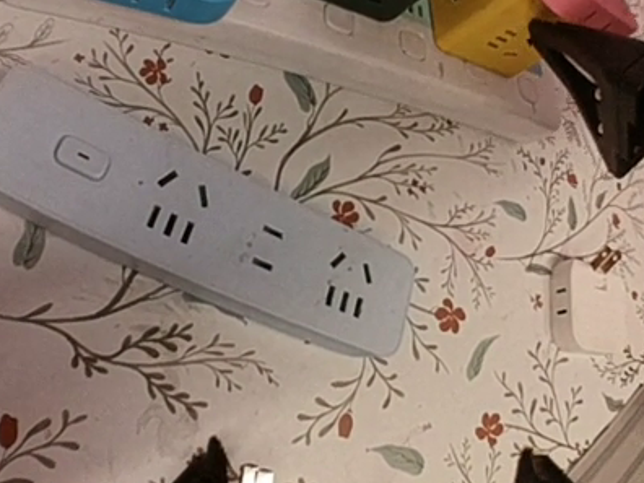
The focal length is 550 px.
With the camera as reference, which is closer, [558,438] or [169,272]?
[169,272]

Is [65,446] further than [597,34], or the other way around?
[597,34]

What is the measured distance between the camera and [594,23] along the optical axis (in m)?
0.218

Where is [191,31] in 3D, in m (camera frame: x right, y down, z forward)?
(-0.056, -0.086, 0.216)

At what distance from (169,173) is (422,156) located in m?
0.142

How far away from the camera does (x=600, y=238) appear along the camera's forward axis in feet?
1.144

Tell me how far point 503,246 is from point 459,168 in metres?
0.050

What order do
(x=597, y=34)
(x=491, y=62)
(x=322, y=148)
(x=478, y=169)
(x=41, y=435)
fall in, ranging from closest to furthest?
(x=41, y=435)
(x=597, y=34)
(x=322, y=148)
(x=491, y=62)
(x=478, y=169)

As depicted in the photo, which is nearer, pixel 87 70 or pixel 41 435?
pixel 41 435

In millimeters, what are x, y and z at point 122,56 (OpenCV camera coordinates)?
(-83, -74, 210)

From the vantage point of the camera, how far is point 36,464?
16.3 cm

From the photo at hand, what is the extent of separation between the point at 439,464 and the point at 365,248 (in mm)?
113

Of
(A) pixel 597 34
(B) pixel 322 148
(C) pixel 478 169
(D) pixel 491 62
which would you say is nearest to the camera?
(A) pixel 597 34

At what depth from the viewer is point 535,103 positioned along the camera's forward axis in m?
0.297

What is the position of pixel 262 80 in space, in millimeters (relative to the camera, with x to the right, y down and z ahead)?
(-27, -72, 241)

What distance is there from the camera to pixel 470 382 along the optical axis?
26.3cm

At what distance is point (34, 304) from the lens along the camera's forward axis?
17.6 cm

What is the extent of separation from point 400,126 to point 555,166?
129 mm

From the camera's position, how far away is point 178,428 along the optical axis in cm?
19.1

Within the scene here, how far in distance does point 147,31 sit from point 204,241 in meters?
0.098

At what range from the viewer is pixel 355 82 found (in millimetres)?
258

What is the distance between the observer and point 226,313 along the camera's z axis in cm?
21.0

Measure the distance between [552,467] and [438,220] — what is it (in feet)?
0.654
